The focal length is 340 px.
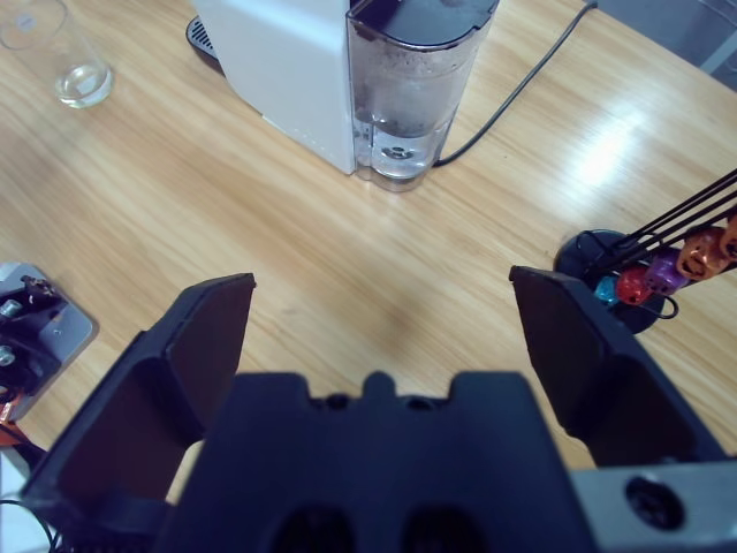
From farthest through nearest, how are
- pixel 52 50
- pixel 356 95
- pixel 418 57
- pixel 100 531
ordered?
pixel 52 50 → pixel 356 95 → pixel 418 57 → pixel 100 531

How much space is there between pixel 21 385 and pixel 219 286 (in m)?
0.335

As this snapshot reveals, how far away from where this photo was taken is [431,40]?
0.210 meters

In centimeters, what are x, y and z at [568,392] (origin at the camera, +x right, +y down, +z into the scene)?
(4.7, 2.5, 8.5)

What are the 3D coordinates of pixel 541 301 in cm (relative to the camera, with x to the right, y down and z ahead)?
(4.8, 0.3, 10.0)

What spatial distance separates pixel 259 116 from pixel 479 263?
300 millimetres

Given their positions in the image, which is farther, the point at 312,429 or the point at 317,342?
the point at 317,342

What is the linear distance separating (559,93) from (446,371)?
36.7 centimetres

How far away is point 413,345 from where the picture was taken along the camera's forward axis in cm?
32.9

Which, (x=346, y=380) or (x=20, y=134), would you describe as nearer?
(x=346, y=380)

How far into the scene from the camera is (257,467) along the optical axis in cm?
4.6

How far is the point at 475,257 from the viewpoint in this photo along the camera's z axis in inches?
14.04

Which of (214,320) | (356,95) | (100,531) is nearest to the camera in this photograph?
(100,531)

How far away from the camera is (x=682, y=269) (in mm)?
230

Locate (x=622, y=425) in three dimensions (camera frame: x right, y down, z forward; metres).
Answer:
(0.053, 0.029, 0.073)

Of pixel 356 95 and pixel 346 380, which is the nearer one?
pixel 356 95

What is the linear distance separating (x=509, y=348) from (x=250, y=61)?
1.197ft

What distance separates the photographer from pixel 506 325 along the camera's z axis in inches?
13.32

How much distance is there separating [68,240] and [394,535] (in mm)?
450

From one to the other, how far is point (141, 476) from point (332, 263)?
0.947 feet

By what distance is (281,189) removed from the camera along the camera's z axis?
370mm

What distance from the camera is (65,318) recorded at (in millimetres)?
317

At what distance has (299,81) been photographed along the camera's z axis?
289 mm
